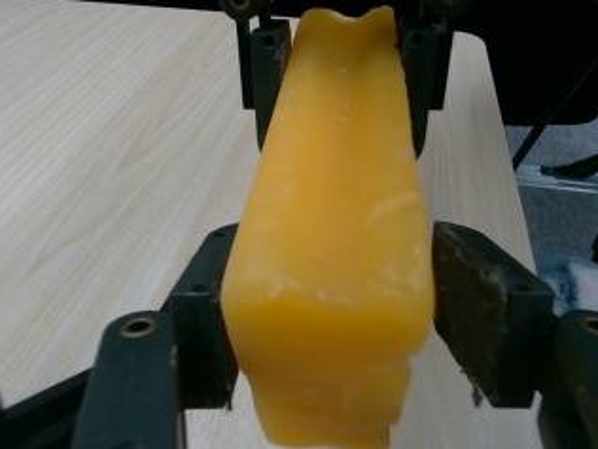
[INFO] the block at pixel 334,243 depth from viewpoint: 6.9 cm
[INFO] the spot at pixel 21,311–the block at pixel 334,243 distance: 21.5 cm
[INFO] the spot at pixel 195,182 depth value: 29.3 cm
[INFO] the spot at pixel 21,311 depth: 21.5 cm
